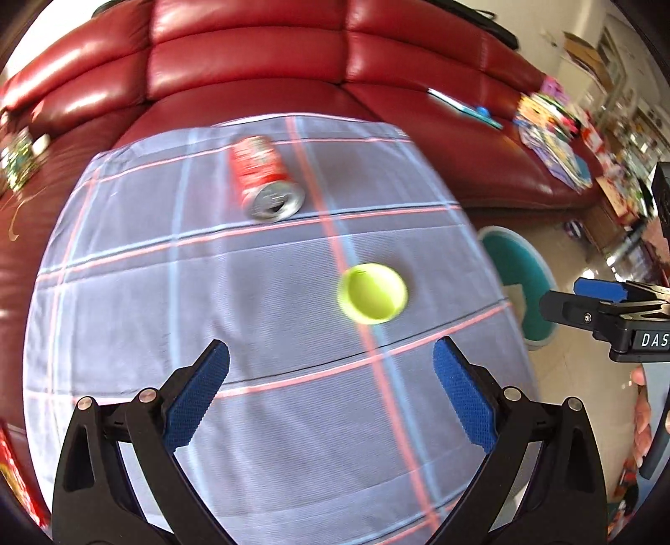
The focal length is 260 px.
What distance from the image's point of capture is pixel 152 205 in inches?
9.80

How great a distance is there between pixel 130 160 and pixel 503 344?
0.568m

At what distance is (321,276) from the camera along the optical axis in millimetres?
235

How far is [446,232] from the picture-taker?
0.293m

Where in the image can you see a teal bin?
(519, 268)

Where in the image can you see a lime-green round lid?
[373, 294]

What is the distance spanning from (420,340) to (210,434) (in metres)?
0.192

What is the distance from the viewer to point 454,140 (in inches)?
23.59

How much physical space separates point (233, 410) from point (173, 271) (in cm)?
13.8

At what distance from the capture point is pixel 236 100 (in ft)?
1.756

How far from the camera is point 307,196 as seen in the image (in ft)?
0.943

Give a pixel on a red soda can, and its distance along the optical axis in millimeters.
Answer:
(264,180), 221 millimeters

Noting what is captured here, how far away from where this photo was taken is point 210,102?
52.1 cm

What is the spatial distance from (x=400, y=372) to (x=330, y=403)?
6.4cm

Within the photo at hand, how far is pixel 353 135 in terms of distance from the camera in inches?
14.96

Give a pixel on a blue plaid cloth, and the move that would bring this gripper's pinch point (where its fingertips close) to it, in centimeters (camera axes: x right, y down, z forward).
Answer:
(251, 315), offset (-6.7, 0.2, 7.5)

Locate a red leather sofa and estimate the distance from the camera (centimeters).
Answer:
(335, 63), 70.2 centimeters

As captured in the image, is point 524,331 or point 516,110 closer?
point 524,331

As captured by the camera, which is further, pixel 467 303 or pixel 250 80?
pixel 250 80

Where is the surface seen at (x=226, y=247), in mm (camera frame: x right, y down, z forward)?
(-102, -23, 235)

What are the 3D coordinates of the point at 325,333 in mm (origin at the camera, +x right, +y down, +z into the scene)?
(-5, 51, 208)

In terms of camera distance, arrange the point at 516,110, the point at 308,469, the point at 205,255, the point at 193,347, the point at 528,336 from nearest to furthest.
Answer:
1. the point at 308,469
2. the point at 193,347
3. the point at 205,255
4. the point at 528,336
5. the point at 516,110
